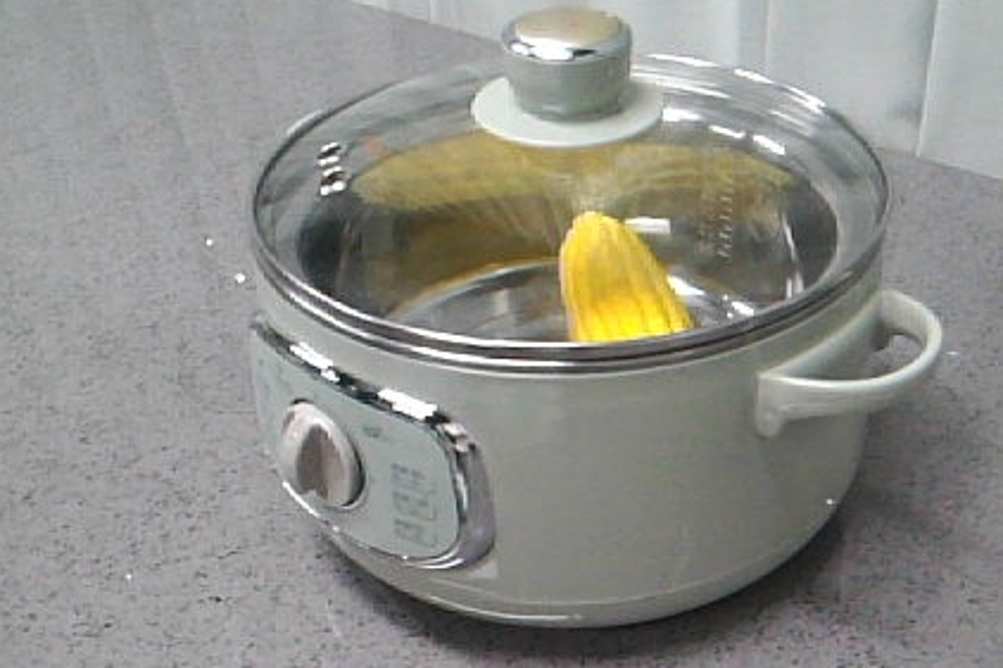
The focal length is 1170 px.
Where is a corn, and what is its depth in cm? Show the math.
Location: (619, 298)
Opposite edges: (563, 281), (662, 268)
Span in the image = √((662 − 563)² + (281 − 268)²) = 100 px
Actual span ≈ 4.2 cm
Distance = focal length × actual span ÷ span in the image = 1170 × 4.2 ÷ 100 = 49.1 cm
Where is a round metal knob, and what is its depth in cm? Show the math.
Location: (566, 53)
Opposite edges: (505, 62), (628, 62)
Span in the image = 628 − 505 = 123 px
Actual span ≈ 4.3 cm
Distance = focal length × actual span ÷ span in the image = 1170 × 4.3 ÷ 123 = 40.9 cm
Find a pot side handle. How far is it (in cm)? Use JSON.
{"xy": [787, 398], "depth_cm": 37.3}
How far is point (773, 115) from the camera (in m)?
0.48
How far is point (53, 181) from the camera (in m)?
0.76
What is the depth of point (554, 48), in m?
0.40
